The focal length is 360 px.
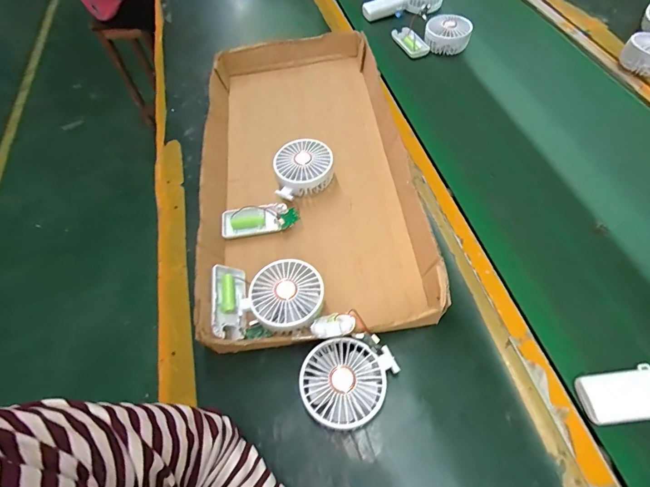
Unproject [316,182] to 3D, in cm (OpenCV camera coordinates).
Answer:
(-1.3, -8.8, 51.8)

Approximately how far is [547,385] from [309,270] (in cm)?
28.5

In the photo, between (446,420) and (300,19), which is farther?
(300,19)

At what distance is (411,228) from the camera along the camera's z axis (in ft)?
1.537

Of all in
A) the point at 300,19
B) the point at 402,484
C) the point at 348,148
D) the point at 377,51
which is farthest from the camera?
the point at 300,19

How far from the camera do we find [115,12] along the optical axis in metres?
1.221

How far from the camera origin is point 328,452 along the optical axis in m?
0.370

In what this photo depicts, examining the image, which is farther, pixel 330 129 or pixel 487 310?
pixel 330 129

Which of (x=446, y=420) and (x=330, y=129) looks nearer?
(x=446, y=420)

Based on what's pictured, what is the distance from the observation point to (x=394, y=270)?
461mm

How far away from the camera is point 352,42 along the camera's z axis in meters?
0.687

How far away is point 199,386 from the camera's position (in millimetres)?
411

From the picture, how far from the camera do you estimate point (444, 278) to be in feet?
1.306

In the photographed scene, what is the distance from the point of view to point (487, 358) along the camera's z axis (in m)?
0.397

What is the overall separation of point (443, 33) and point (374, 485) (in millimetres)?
771

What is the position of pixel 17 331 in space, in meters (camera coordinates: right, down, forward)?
(-1.220, 0.348, 1.417)

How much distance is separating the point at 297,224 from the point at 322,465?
30.0 centimetres

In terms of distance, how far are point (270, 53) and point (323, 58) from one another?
10.6 cm

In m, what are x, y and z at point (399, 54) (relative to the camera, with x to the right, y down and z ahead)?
(0.152, -0.385, 0.729)

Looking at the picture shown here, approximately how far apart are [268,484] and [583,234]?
1.654ft

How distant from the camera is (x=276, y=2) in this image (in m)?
0.950

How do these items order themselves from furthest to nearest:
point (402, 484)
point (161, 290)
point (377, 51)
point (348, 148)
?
point (377, 51) > point (348, 148) > point (161, 290) > point (402, 484)

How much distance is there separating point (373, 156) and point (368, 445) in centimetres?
39.8
